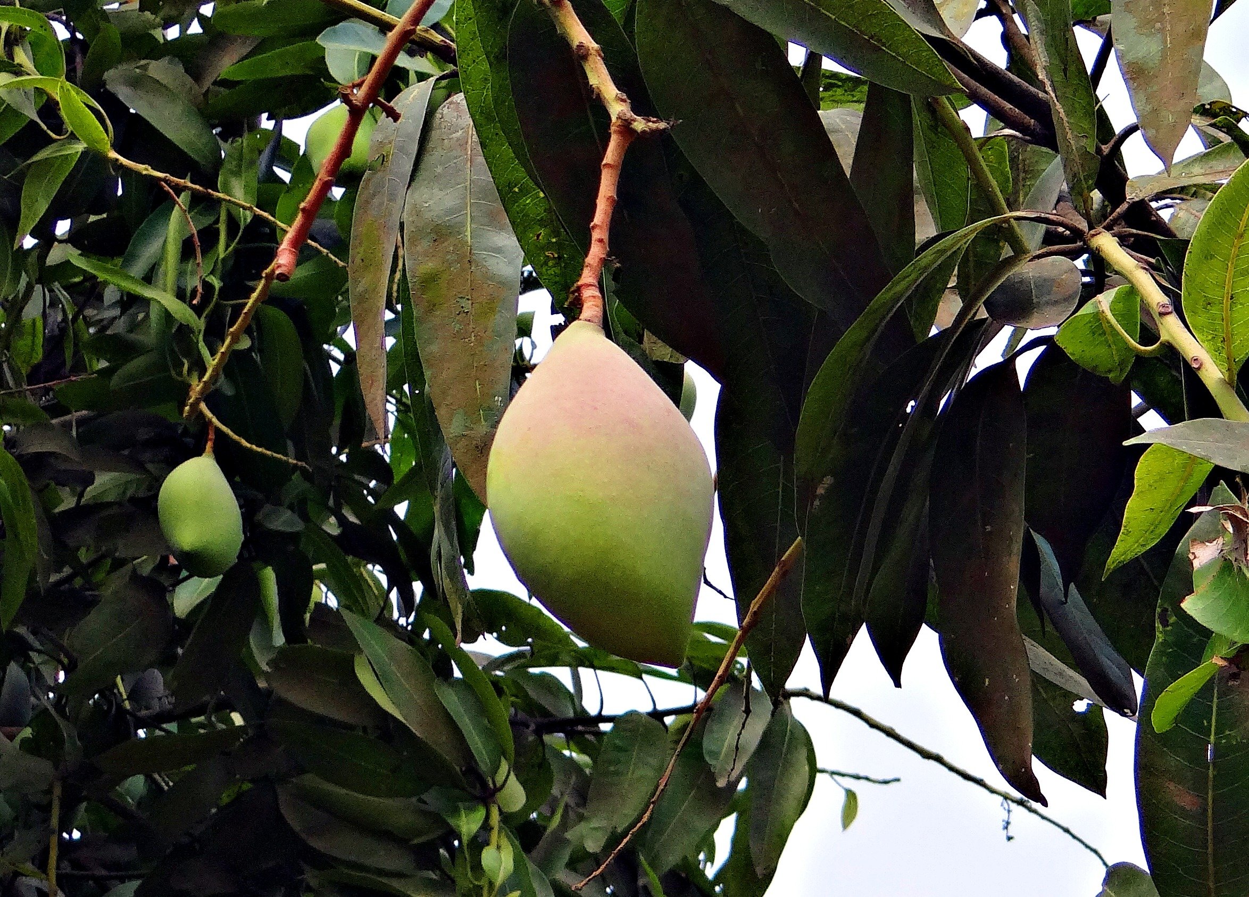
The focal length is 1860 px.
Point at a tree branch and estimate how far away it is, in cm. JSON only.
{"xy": [707, 697], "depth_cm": 72.2}
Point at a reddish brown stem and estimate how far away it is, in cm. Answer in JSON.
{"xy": [602, 224], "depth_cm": 58.7}
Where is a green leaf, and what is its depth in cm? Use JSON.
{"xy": [984, 565], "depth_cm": 74.2}
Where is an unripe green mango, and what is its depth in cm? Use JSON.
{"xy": [604, 499], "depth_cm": 55.6}
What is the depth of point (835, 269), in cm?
69.6
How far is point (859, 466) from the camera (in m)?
0.721
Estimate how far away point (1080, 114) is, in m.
0.737
